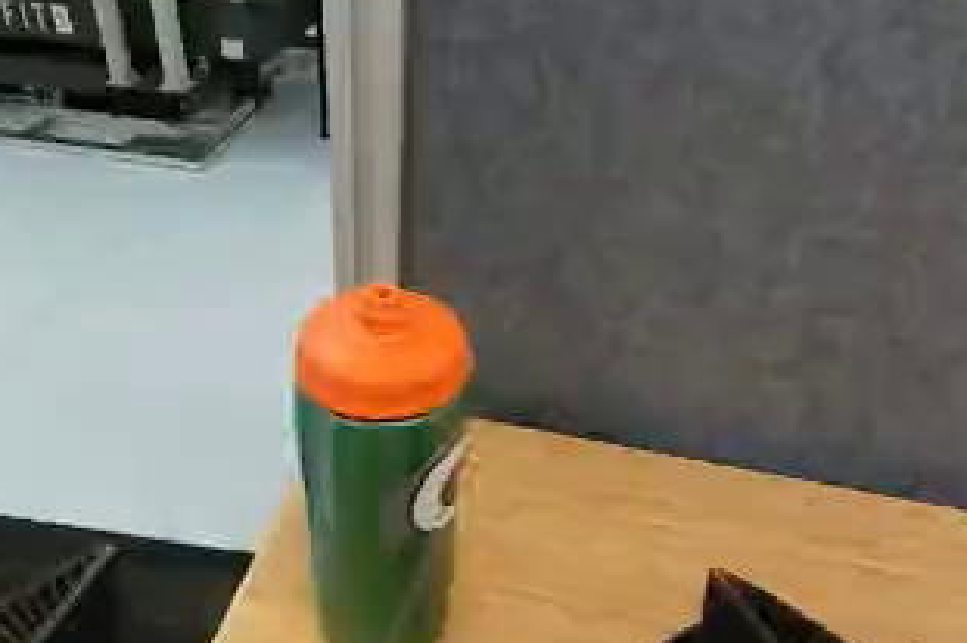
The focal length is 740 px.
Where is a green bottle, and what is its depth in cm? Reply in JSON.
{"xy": [384, 352], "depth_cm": 27.9}
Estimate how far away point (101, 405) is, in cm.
162.5
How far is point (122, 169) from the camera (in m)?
2.517
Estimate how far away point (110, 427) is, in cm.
157.4
